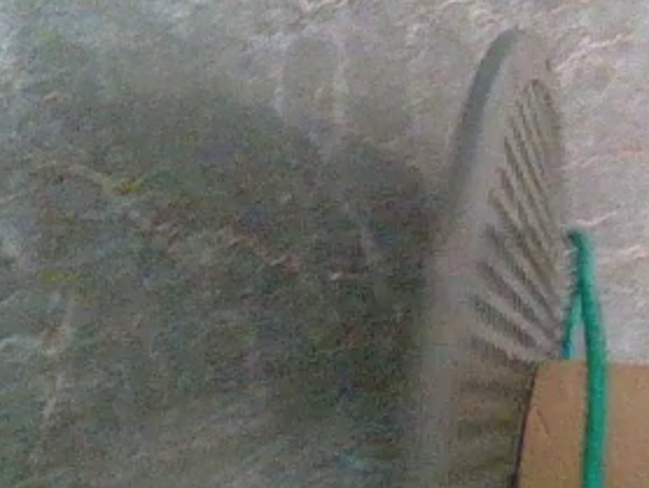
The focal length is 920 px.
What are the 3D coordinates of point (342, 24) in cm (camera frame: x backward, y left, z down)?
(-19.3, -0.4, -4.5)

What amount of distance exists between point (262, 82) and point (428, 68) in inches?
1.96

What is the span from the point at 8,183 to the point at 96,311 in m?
0.024

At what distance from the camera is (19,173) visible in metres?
0.146

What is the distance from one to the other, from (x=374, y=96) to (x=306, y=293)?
0.046 meters

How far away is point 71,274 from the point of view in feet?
0.496

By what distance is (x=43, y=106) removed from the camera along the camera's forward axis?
0.488ft

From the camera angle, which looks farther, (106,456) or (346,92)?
(346,92)

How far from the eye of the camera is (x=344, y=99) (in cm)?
19.3

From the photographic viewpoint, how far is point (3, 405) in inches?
5.66

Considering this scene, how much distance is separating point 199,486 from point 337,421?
3.5 centimetres

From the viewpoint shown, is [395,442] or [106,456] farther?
[395,442]

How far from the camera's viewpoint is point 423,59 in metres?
0.211

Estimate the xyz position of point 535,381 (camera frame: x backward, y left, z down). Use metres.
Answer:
(-0.135, -0.032, 0.021)

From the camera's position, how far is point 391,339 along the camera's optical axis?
20.3 centimetres

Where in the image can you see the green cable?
[594, 407]

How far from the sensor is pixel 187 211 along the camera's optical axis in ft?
0.547
